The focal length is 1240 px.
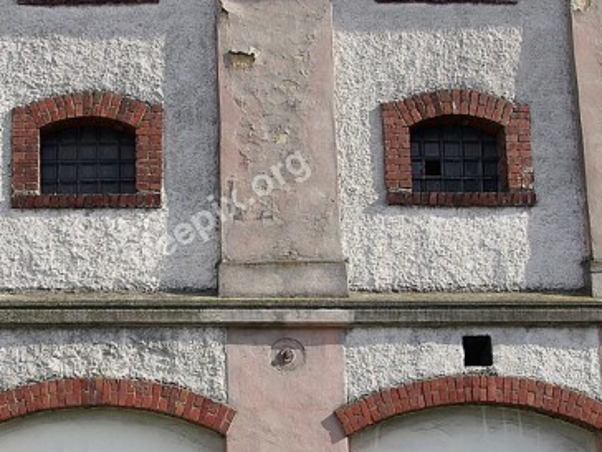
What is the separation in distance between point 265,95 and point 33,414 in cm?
393

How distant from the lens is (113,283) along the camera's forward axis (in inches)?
484

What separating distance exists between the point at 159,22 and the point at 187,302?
3013mm

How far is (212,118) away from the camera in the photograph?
12.7 metres

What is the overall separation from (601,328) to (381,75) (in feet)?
11.1

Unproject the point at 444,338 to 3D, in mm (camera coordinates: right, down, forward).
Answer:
(1403, 1105, 12224)

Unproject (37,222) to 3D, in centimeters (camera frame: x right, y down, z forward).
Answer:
(-264, -3, 1239)

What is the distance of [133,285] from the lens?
484 inches

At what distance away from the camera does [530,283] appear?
493 inches

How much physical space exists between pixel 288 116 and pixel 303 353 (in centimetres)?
242

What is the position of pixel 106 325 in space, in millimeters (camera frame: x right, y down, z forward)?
(-1887, 963, 12012)

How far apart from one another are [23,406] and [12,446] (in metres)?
0.47

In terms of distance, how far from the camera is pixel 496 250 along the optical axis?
12559mm

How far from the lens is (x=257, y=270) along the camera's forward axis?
12258mm

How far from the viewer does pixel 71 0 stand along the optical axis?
1300 centimetres

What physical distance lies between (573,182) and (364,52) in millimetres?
2515

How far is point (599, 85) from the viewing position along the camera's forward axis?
1292 cm

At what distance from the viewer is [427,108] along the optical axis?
12785mm
